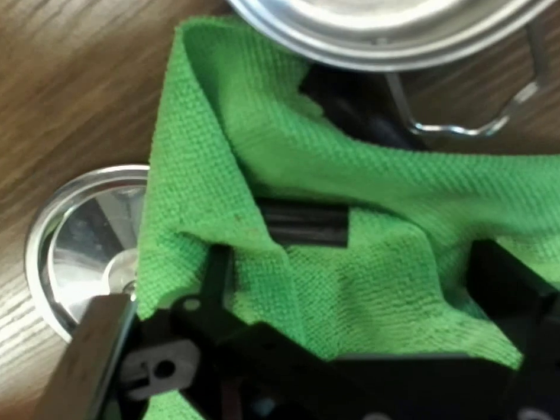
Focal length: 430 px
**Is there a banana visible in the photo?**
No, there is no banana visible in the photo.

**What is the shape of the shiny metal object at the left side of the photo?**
Round, like a disc

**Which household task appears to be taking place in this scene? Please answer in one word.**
Cleaning

**How far from the camera would you say the round metal lid at pixel (85, 246) is? Use cm. Answer in a sentence.**
The round metal lid at pixel (85, 246) is at a depth of 16.5 centimeters.

